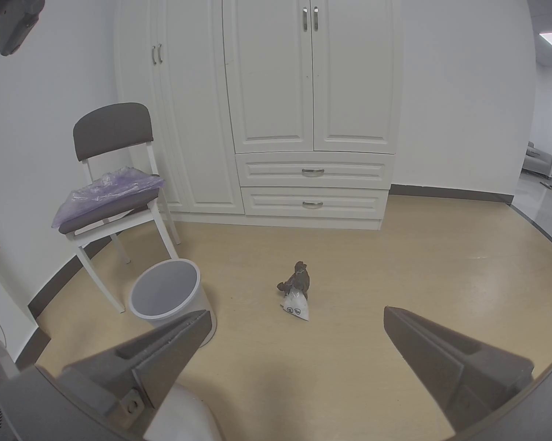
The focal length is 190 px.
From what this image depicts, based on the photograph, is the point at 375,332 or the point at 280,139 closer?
the point at 375,332

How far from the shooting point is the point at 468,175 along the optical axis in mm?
1120

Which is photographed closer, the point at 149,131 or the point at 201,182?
the point at 149,131

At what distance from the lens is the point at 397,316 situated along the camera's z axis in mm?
75

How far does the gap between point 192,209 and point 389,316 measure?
1.282m

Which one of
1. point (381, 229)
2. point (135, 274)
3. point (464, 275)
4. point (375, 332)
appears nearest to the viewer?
point (375, 332)

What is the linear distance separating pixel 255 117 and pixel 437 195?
1570 mm

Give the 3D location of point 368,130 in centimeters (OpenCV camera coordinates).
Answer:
(41.0, -40.8, 74.7)

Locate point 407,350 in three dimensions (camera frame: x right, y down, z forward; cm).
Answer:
(5.8, 6.0, 6.3)

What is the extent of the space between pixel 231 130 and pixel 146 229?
962 mm

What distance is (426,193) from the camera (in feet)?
4.285

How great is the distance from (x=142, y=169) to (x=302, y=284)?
124.2 centimetres

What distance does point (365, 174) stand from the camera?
849mm

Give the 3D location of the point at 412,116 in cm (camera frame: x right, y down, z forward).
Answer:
(97.6, -76.2, 106.1)

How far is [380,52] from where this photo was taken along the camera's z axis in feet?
1.818

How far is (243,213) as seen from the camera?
3.722 feet

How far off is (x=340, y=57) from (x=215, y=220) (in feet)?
3.702

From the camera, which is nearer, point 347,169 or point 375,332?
point 375,332

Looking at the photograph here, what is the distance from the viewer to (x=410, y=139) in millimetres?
1149

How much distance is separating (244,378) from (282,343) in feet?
0.526

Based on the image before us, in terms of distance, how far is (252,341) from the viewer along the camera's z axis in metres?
0.563

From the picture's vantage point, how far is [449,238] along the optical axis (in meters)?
0.854

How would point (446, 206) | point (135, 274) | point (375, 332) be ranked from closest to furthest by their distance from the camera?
point (375, 332)
point (135, 274)
point (446, 206)
